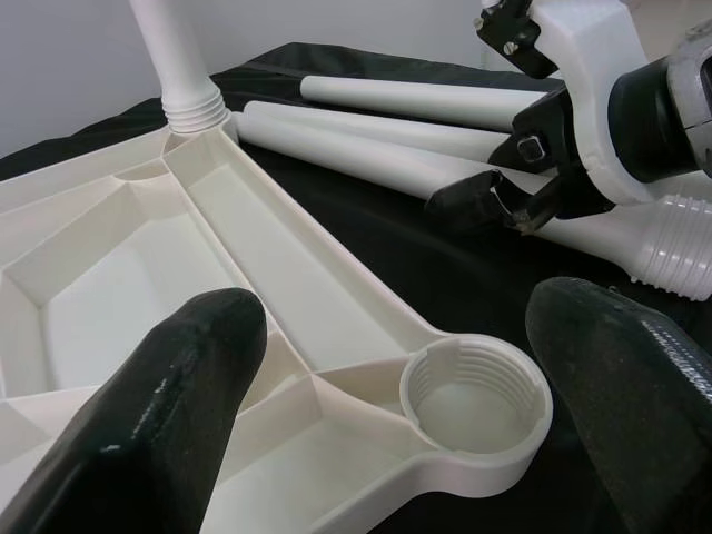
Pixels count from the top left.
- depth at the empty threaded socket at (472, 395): 19.0 centimeters.
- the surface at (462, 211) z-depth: 22.1 centimeters.
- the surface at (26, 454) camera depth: 19.7 centimeters.
